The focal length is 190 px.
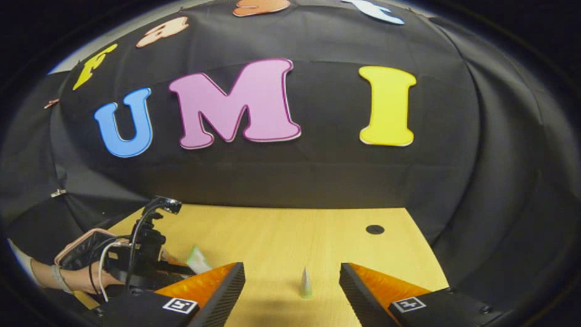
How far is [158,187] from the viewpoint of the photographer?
66.4 cm

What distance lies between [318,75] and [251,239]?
0.550 meters

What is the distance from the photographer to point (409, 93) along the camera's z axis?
16.10 inches

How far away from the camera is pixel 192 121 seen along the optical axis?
1.691ft

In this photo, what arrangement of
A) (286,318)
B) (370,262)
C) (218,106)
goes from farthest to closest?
(218,106) > (370,262) > (286,318)

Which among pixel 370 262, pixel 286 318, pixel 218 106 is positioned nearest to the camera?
pixel 286 318

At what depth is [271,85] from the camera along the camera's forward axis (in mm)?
459

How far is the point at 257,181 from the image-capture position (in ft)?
1.968

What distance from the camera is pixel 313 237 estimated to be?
0.483 meters

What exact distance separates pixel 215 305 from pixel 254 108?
19.69 inches

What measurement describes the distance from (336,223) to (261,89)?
49.6 cm

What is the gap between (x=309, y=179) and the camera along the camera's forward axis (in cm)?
57.9

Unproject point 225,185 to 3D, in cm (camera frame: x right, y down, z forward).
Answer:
(-22.6, 8.0, 62.0)

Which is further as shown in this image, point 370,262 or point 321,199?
point 321,199

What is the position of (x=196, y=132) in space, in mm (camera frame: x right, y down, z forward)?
(-293, -128, 531)

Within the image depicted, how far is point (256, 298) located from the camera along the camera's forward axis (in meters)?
0.276

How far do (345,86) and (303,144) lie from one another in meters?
0.230

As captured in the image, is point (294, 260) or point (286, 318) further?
point (294, 260)

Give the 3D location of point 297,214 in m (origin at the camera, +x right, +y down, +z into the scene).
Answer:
(0.022, 0.194, 0.613)

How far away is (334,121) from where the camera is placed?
1.602 ft

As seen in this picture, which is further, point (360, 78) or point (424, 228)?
point (424, 228)

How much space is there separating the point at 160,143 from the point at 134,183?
0.341m

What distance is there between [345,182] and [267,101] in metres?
0.356
